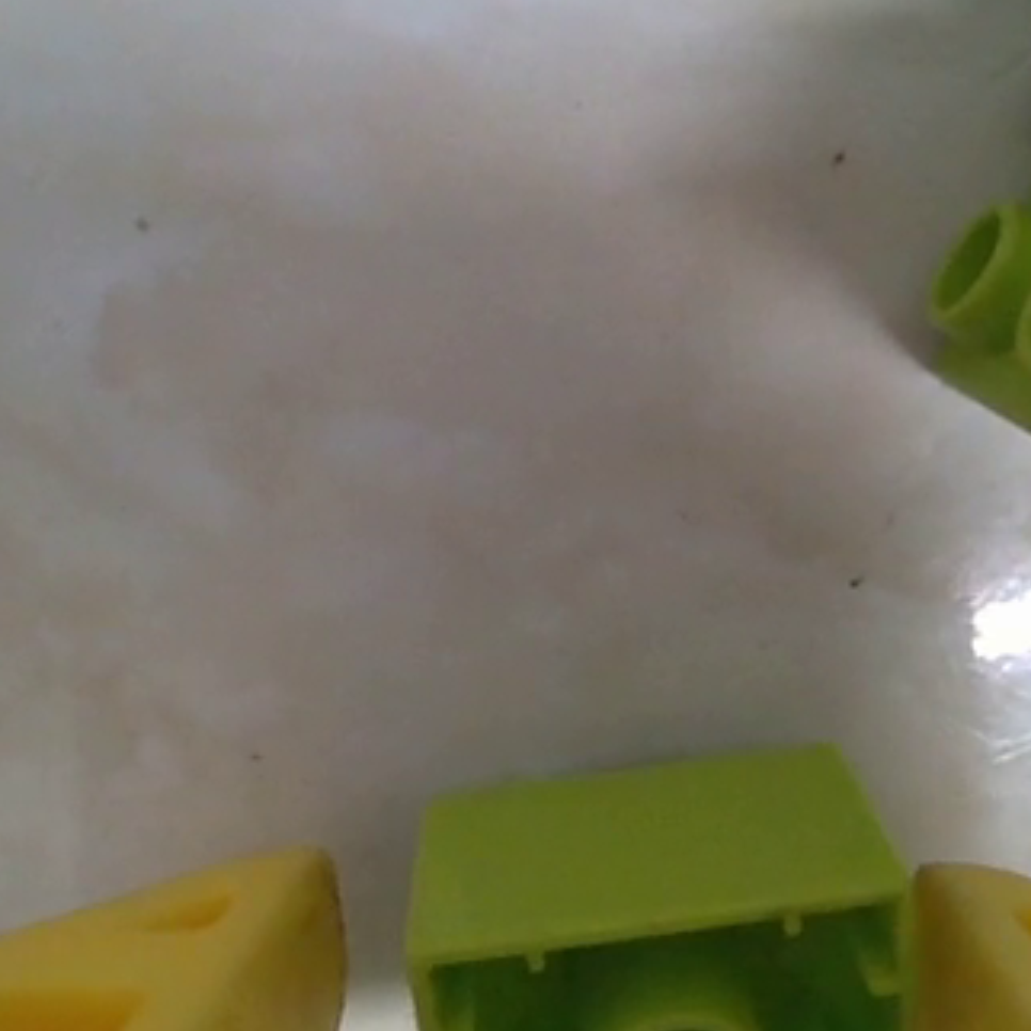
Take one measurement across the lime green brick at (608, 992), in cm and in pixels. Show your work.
True size ~ 3.1 cm
Edges: (413, 1001), (905, 979)
Apparent size = sqrt((905 - 413)**2 + (1001 - 979)**2) = 492 px
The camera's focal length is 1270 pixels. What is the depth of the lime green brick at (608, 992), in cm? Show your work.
Depth = focal length * true size / apparent size = 1270 * 3.1 / 492 = 8.0 cm
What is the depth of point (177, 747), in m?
0.10
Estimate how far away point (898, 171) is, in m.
0.09
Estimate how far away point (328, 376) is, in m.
0.09
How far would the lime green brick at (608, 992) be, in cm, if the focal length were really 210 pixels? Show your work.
Depth = focal length * true size / apparent size = 210 * 3.1 / 492 = 1.3 cm
